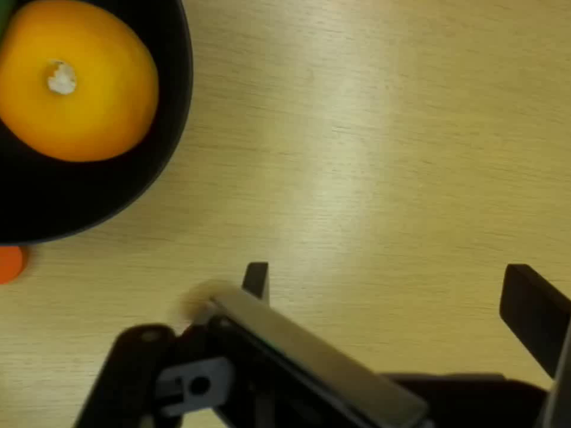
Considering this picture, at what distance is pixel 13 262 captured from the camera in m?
0.274

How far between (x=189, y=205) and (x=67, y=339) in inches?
4.96

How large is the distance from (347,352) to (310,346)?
0.929 feet

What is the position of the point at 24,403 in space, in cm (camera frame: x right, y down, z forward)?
(-18.2, 13.3, 31.4)

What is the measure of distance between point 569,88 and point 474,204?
11.1 cm

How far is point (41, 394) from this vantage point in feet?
1.031

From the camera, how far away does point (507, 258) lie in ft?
1.191

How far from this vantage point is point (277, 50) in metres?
0.271

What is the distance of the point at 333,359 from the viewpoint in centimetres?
8.9

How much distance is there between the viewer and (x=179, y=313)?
316 millimetres

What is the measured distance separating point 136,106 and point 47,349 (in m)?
0.186

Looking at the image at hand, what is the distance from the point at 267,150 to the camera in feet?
0.950

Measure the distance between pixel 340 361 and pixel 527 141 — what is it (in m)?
0.312

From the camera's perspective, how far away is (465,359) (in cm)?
39.1

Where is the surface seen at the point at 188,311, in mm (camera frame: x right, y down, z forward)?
(-69, 70, 317)

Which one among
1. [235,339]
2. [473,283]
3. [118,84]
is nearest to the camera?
[235,339]

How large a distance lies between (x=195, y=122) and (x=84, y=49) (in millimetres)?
78

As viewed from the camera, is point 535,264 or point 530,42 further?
point 535,264

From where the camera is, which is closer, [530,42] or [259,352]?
[259,352]

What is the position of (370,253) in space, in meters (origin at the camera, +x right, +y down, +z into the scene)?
(0.065, 0.030, 0.333)

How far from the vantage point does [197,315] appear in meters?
0.319

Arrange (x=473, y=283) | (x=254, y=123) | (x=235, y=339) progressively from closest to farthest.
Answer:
(x=235, y=339) → (x=254, y=123) → (x=473, y=283)
